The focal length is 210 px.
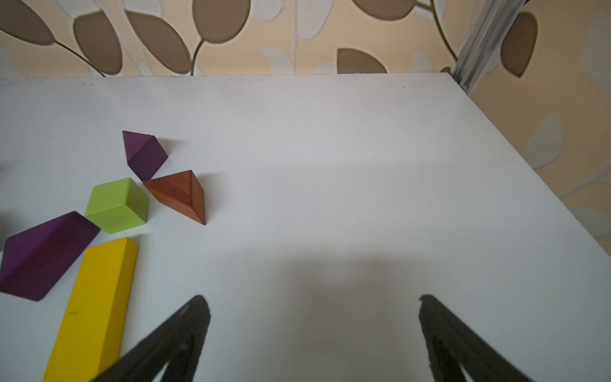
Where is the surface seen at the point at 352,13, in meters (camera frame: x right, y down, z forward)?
(0.070, -0.264, 0.347)

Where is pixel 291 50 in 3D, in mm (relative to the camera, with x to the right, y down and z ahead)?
(-32, -224, 375)

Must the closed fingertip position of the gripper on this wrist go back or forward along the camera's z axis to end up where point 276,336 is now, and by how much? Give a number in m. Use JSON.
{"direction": "forward", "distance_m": 0.052}

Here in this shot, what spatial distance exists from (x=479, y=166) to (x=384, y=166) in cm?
11.2

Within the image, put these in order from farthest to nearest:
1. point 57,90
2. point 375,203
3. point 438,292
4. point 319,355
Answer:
point 57,90 > point 375,203 > point 438,292 > point 319,355

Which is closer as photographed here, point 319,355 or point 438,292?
point 319,355

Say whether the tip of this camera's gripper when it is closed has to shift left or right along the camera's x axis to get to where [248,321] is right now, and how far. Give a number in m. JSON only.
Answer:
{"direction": "left", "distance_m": 0.044}

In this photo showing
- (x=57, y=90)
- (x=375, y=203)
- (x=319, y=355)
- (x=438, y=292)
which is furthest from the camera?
(x=57, y=90)

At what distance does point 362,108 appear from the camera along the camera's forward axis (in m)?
0.33

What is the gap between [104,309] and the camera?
145 millimetres

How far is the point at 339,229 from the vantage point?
197 mm

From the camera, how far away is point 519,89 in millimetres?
318

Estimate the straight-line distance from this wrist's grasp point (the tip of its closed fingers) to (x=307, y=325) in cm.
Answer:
6.8

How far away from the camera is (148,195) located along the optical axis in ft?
0.72

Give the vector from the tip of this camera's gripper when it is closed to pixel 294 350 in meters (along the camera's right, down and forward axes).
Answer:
(-0.010, 0.050, 0.047)

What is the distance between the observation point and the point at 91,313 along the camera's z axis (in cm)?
14.4

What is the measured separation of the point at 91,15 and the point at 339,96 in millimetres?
409

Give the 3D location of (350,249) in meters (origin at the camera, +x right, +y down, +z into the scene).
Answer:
(0.036, 0.050, 0.185)

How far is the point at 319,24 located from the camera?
1.163 feet

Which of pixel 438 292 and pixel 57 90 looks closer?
pixel 438 292

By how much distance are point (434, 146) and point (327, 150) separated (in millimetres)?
136

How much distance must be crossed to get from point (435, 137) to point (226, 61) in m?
0.36

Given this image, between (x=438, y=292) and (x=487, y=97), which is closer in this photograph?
(x=438, y=292)

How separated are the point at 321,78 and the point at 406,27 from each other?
16.2 cm

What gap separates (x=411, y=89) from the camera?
14.35 inches

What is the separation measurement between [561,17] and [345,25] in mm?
278

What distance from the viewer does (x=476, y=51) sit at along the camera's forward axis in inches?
14.62
